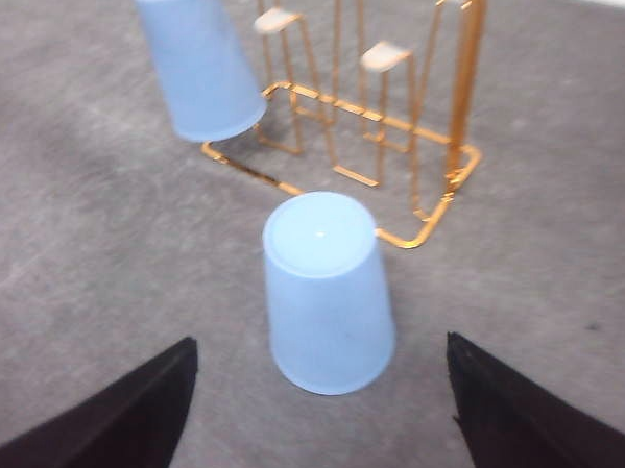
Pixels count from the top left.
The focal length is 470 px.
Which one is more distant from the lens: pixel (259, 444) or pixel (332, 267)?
Pixel (259, 444).
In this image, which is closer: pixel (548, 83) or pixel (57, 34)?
Pixel (548, 83).
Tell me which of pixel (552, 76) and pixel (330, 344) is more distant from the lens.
Pixel (552, 76).
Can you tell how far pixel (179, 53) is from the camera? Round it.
34 centimetres.
